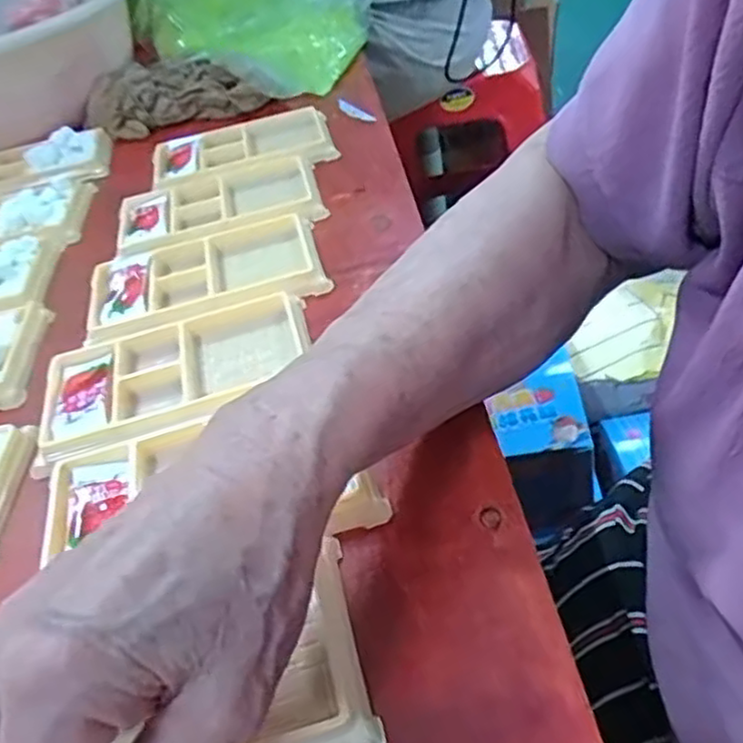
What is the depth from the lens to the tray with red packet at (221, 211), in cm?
47.5
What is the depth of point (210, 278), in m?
0.404
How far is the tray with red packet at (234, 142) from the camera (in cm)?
54.1
